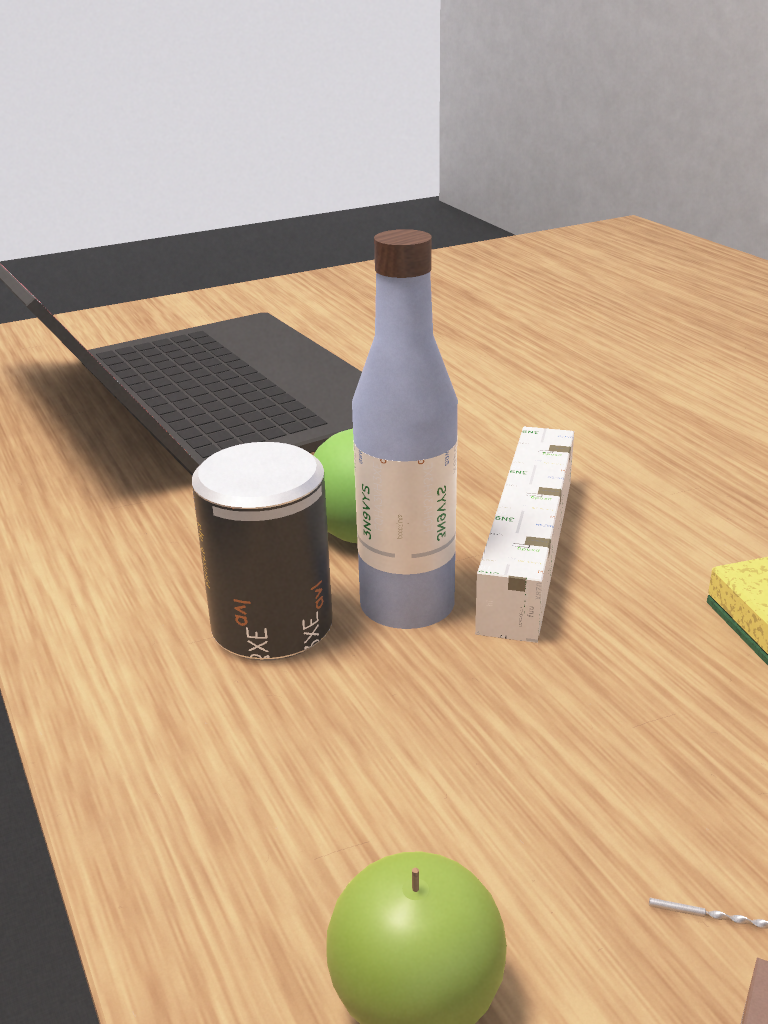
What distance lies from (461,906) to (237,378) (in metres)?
0.64

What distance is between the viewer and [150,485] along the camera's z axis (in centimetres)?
79.3

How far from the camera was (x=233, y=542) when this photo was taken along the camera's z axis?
0.56 metres

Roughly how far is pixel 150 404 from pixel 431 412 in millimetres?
404

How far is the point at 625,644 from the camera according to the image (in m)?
0.61

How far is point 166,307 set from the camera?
1151 millimetres

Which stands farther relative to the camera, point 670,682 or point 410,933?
point 670,682

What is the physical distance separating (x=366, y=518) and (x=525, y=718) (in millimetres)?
145

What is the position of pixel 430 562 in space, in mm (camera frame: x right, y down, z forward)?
(27, 30, 607)

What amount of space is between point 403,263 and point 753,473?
0.39 m

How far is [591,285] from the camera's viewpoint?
1.19 metres

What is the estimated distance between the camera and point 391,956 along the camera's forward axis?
1.207 feet

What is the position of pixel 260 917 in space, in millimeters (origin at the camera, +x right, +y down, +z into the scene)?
(-54, 177, 450)

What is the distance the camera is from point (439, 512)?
59.4 centimetres

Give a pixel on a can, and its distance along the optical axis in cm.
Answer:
(264, 549), 56.1 cm

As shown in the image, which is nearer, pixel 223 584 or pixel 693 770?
pixel 693 770

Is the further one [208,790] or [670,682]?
[670,682]

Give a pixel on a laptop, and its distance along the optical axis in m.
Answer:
(219, 382), 0.931 m

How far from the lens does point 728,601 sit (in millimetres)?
619
